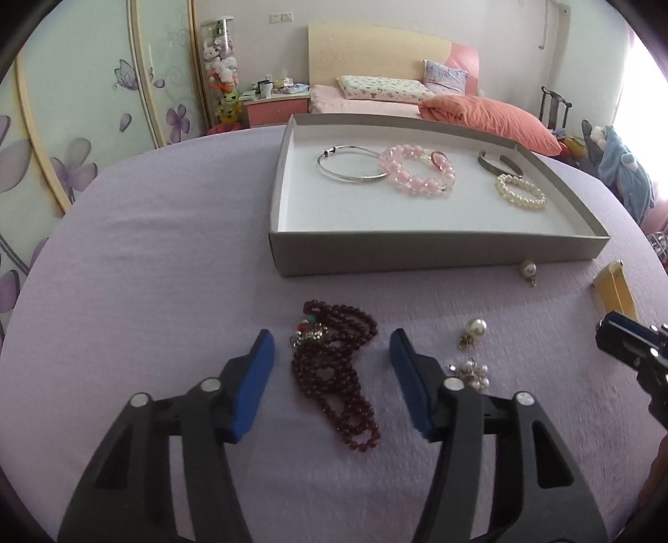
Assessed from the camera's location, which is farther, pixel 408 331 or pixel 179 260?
pixel 179 260

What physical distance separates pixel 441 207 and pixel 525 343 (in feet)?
0.42

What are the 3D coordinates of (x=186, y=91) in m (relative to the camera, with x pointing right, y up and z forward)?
(-1.054, 1.298, 1.272)

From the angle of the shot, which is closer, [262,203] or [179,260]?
[179,260]

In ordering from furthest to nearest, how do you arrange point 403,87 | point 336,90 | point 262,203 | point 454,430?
point 336,90 → point 403,87 → point 262,203 → point 454,430

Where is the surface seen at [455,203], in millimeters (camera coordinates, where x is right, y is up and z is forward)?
(108, 61, 204)

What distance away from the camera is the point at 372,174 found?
22.4 centimetres

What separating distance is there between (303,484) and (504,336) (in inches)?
5.36

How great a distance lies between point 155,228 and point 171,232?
24mm

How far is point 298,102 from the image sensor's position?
59.27 inches

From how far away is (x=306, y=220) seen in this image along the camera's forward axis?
0.18 meters

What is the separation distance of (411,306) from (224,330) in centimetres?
10.5

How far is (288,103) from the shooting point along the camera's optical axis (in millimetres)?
1505

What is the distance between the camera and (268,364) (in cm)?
10.6

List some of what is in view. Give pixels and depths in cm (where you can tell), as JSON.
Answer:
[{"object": "dark red bead necklace", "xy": [338, 368]}, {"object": "lilac bedspread", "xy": [167, 251], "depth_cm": 16.6}, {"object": "loose pearl pendant", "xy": [474, 330], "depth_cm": 12.2}, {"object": "grey tray", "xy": [418, 251], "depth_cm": 14.1}]

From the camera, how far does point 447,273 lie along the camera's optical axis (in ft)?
0.51

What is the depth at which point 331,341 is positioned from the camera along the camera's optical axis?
12.4cm

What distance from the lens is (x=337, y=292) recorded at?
14.7 cm
